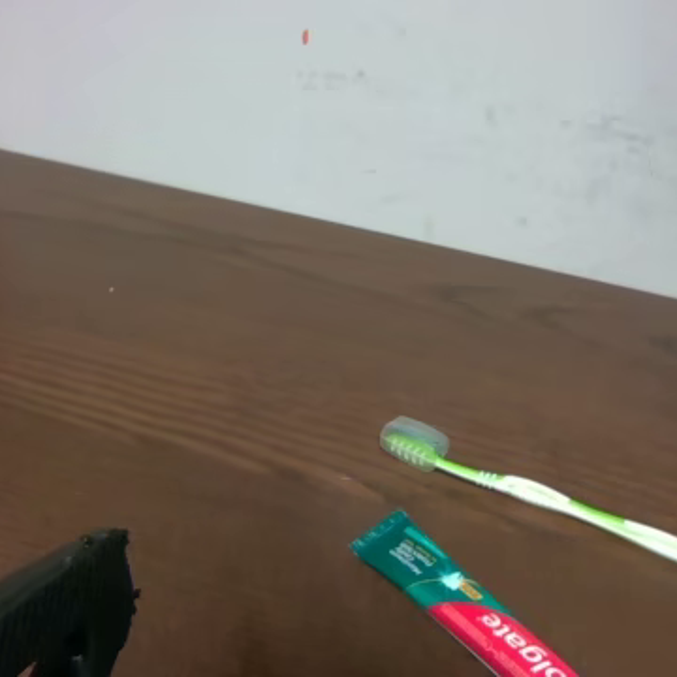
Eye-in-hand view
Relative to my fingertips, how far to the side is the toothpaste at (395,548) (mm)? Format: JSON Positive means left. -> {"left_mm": 6}
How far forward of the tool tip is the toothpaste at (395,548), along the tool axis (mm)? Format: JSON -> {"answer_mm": 147}
